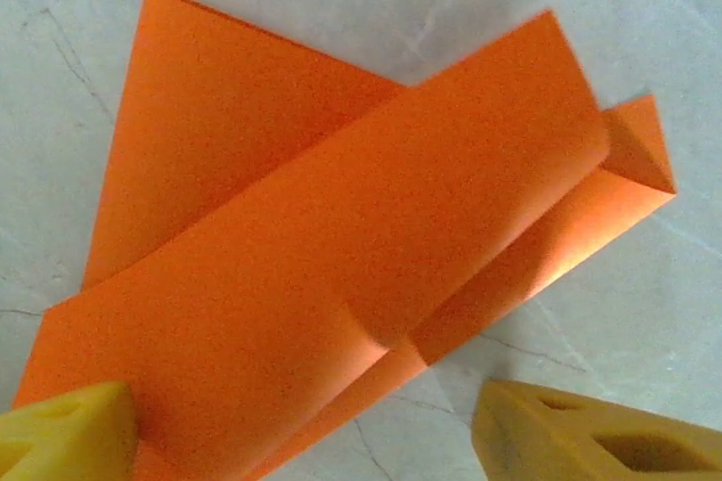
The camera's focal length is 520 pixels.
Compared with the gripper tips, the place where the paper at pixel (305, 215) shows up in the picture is higher.
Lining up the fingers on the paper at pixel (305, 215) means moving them 0.1cm to the left and 3.8cm up.
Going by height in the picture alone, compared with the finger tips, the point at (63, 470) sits lower.
